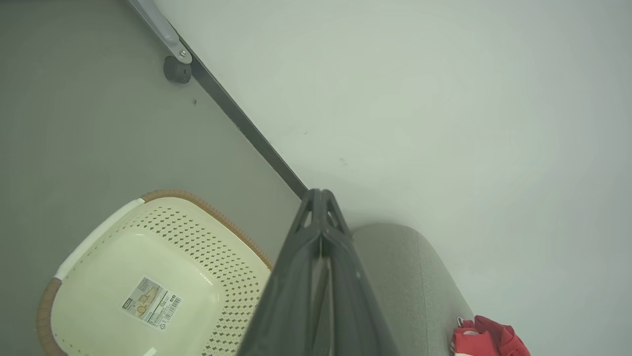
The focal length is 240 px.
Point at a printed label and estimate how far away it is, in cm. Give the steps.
Location: (152, 303)
Edge pixels: (131, 292), (173, 315)
Size in the image = sqrt((173 - 131)^2 + (315 - 292)^2) = 48 px
True size: about 8.2 cm
Distance from the camera = focal length * true size / size in the image = 240 * 8.2 / 48 = 41.0 cm
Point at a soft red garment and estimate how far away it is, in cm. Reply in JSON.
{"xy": [484, 337], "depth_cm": 53.3}
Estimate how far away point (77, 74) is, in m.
0.41
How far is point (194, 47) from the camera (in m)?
0.59
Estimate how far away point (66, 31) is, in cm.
41.6
